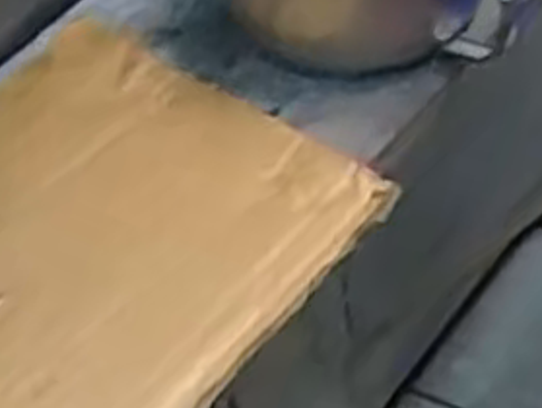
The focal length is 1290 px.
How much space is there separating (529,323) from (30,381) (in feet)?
3.03

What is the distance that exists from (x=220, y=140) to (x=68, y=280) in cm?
9.9

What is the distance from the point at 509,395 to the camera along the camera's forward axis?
137.8cm

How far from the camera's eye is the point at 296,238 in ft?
1.84

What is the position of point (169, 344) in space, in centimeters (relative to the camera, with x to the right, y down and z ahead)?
(-4.3, 5.9, 54.5)

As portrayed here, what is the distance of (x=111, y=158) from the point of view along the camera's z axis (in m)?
0.61

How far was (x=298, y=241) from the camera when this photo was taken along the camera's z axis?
0.56 metres

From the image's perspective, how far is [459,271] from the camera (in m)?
1.34

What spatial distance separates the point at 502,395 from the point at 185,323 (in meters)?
0.89

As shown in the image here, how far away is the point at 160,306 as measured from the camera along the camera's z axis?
1.837 ft

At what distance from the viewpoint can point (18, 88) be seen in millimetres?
640

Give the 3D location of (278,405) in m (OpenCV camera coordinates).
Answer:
(0.007, 0.174, 1.113)

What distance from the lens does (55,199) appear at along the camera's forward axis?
1.961 feet

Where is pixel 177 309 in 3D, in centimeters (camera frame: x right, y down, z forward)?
(-4.0, 4.6, 55.7)

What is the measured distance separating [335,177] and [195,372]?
0.362 ft

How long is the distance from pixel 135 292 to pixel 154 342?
0.03m

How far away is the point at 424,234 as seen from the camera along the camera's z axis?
1.31m

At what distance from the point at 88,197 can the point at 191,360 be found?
10.3 centimetres
